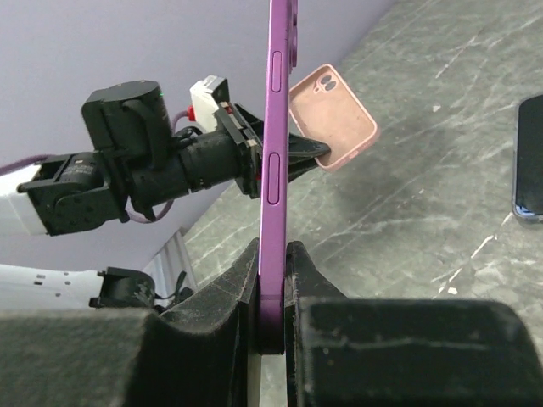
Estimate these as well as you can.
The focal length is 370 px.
In camera coordinates, the surface at <439, 102> has a depth of 47.2 centimeters.
Relative to the camera, the surface at <9, 209> sits at a depth of 35.0 centimeters.
In the real scene, the surface at <207, 203> and the surface at <264, 48> are separated by 33.3 centimeters, point to point.
In camera coordinates, the surface at <473, 69> has a depth of 46.5 centimeters.
Relative to the camera, the surface at <526, 148> sits at a depth of 33.8 centimeters.
